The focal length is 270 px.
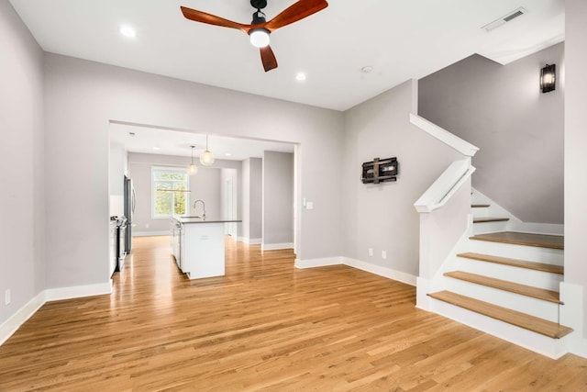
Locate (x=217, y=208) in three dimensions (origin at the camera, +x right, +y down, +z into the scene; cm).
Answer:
(-316, 54, 1139)

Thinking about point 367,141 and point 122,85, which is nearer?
point 122,85

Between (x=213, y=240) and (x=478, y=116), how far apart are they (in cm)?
496

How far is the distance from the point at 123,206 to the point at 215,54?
15.0 feet

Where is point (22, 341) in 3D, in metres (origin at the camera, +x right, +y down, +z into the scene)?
(-2.32, 1.25, 2.33)

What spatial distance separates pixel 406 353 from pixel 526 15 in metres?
3.40

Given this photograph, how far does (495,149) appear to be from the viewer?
4434mm

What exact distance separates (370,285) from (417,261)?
77 cm

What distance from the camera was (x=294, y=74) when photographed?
394 cm

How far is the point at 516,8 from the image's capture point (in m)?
2.61

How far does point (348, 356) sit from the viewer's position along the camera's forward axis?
212cm

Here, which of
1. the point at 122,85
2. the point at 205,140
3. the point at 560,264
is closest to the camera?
the point at 560,264

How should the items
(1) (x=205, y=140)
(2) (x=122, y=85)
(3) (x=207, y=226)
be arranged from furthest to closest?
(1) (x=205, y=140)
(3) (x=207, y=226)
(2) (x=122, y=85)

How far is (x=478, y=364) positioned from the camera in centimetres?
202

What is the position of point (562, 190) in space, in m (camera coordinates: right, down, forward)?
(3.63, -0.07, 3.68)

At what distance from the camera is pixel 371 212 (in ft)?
15.7

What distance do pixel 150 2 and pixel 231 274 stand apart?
3813mm

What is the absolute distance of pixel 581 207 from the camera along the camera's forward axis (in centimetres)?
219

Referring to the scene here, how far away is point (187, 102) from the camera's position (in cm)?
410

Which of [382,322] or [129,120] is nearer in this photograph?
[382,322]

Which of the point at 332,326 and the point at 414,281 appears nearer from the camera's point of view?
the point at 332,326

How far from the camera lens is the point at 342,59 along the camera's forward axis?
3523 mm

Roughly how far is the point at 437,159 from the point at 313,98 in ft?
7.60
